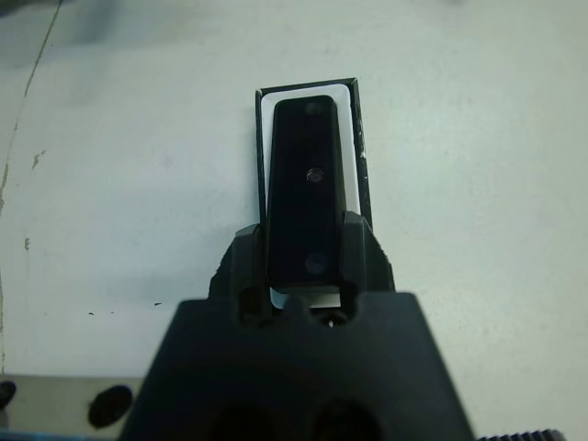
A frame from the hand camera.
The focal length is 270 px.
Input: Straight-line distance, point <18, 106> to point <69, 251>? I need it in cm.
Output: approx 10.4cm
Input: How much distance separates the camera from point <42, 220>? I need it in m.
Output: Maybe 0.151m.
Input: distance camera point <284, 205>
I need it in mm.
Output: The depth is 113mm.
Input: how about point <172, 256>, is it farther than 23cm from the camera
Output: no
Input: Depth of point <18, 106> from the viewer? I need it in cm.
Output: Estimated at 16.3cm.
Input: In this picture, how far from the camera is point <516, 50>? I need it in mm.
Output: It's about 145mm away.
